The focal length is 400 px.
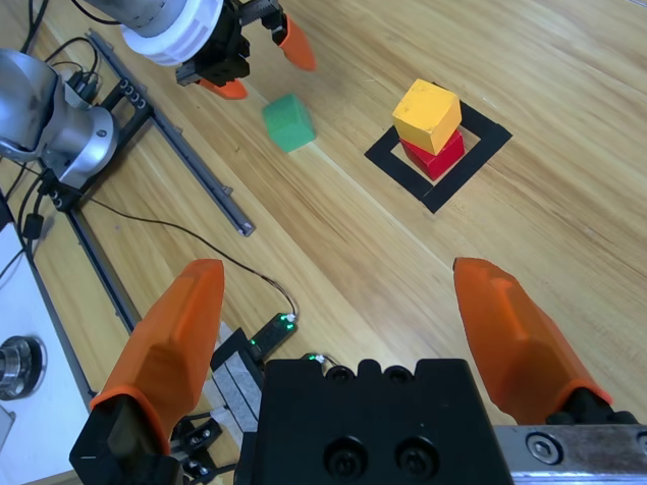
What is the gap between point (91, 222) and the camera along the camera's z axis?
57.6cm

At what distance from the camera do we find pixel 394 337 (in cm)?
37.0

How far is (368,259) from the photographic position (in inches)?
15.71

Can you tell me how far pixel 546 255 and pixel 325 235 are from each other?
207mm

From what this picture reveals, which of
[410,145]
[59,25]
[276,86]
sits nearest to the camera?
[410,145]

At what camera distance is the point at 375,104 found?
43.8 cm

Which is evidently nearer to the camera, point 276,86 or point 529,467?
point 529,467

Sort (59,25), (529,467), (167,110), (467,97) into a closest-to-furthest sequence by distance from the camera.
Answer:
(529,467), (467,97), (167,110), (59,25)

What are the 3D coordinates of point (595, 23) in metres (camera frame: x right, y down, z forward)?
(0.250, -0.200, 0.366)

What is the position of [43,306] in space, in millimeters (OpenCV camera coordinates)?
(-410, 93, 576)

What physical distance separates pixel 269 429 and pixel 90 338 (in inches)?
21.69

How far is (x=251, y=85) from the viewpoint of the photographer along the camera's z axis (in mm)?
517

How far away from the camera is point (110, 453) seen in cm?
7.4

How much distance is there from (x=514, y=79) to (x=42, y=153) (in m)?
0.55

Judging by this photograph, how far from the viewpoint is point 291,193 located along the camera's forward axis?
45.3 centimetres

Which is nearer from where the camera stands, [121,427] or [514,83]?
[121,427]

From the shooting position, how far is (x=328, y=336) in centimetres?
39.6

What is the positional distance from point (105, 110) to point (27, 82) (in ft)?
0.39

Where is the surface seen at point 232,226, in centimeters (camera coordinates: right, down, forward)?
(-10.7, -1.9, 47.4)

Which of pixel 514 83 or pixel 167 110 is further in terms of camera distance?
pixel 167 110

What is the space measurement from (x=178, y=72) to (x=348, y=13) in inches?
9.23

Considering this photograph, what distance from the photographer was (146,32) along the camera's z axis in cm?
29.1

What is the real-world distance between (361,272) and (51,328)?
46.2cm
